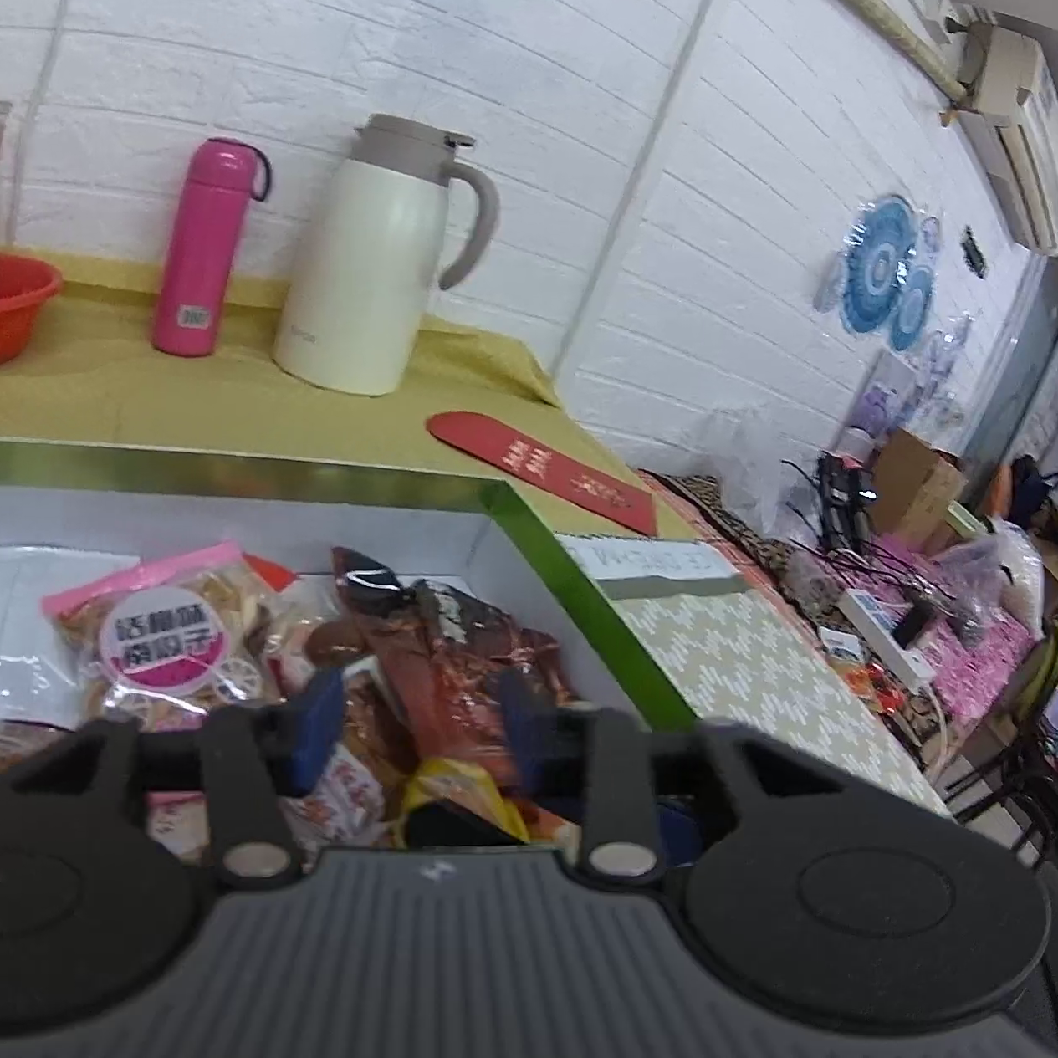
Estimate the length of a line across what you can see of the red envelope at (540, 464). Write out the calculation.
Real span: about 22.8 cm
Edge pixels: (434, 415), (656, 518)
Apparent span = sqrt((656 - 434)^2 + (518 - 415)^2) = 245 px
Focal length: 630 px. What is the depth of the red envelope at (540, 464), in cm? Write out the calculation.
Distance from the camera = focal length * real span / apparent span = 630 * 22.8 / 245 = 58.6 cm
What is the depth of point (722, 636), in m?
0.42
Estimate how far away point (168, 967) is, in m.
0.04
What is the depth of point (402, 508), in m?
0.32
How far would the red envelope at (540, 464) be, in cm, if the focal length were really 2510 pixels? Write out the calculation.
Distance from the camera = focal length * real span / apparent span = 2510 * 22.8 / 245 = 233.6 cm
